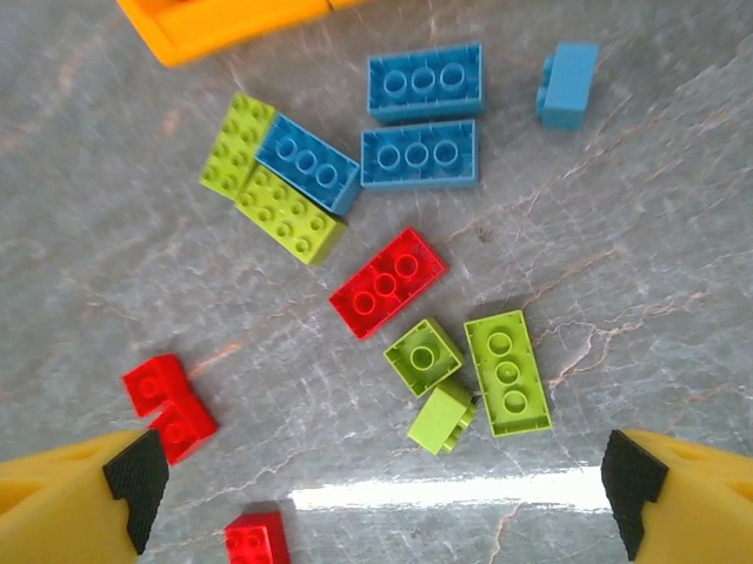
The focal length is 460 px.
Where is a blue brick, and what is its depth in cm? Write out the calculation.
Location: (438, 82)
Edge pixels: (369, 90), (481, 78)
Size in the image = √((481 − 369)² + (90 − 78)²) = 113 px
True size ≈ 6.3 cm
Distance from the camera = focal length × true size / size in the image = 460 × 6.3 / 113 = 25.6 cm
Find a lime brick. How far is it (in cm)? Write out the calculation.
Location: (271, 202)
Edge pixels: (246, 187), (330, 248)
Size in the image = √((330 − 246)² + (248 − 187)²) = 104 px
True size ≈ 6.7 cm
Distance from the camera = focal length × true size / size in the image = 460 × 6.7 / 104 = 29.6 cm
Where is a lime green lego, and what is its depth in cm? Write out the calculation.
Location: (498, 337)
Edge pixels: (492, 316), (523, 431)
Size in the image = √((523 − 492)² + (431 − 316)²) = 119 px
True size ≈ 6.4 cm
Distance from the camera = focal length × true size / size in the image = 460 × 6.4 / 119 = 24.7 cm
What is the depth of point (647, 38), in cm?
23.9
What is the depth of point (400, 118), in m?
0.27
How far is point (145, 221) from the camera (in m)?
0.34
